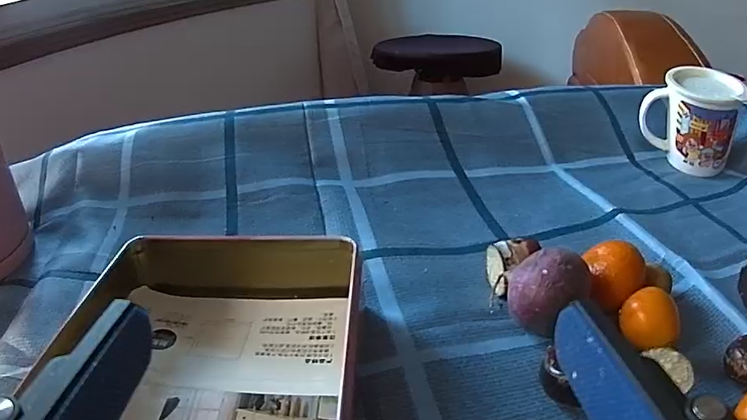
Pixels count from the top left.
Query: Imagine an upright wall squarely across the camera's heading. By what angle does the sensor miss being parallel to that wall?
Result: 29 degrees.
